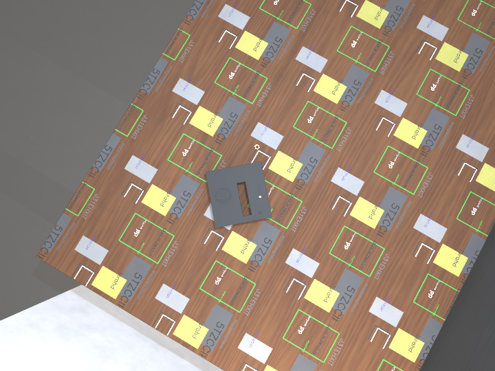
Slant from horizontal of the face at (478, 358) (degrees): 90°
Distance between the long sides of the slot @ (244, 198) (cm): 1.8 centimeters
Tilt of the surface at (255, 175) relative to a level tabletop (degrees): 0°
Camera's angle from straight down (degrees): 5°
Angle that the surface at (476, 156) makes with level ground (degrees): 0°
